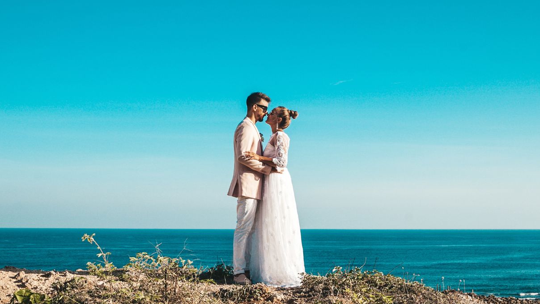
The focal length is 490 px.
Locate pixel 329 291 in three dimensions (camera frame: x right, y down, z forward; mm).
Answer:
(790, 1841, 6401)

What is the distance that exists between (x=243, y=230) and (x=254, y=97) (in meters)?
2.39

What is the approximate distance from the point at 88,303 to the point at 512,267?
78.8 metres

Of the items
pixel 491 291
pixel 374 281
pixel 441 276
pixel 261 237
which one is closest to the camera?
pixel 374 281

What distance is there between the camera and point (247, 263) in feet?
28.1

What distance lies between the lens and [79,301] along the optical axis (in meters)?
5.39

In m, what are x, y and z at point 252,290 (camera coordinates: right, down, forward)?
(-0.24, 1.97, 6.88)

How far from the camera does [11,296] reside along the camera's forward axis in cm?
673

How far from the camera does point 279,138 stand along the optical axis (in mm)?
8583

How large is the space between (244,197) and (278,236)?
2.95 ft

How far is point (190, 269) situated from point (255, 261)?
8.44 ft

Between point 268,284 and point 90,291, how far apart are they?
3.26 metres

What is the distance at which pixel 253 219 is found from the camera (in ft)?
27.9

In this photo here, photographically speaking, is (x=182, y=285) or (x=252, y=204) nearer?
(x=182, y=285)

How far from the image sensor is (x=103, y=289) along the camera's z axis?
18.2ft

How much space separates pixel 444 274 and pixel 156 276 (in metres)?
63.9

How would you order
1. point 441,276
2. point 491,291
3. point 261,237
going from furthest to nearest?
point 441,276
point 491,291
point 261,237

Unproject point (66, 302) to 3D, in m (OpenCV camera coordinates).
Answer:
(-2.25, 1.66, 5.32)

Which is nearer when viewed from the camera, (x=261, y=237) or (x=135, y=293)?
(x=135, y=293)

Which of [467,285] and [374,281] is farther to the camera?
[467,285]

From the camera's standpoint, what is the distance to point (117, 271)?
24.3 feet

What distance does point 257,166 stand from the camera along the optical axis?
836 centimetres

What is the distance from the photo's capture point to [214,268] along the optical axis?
9.20 metres
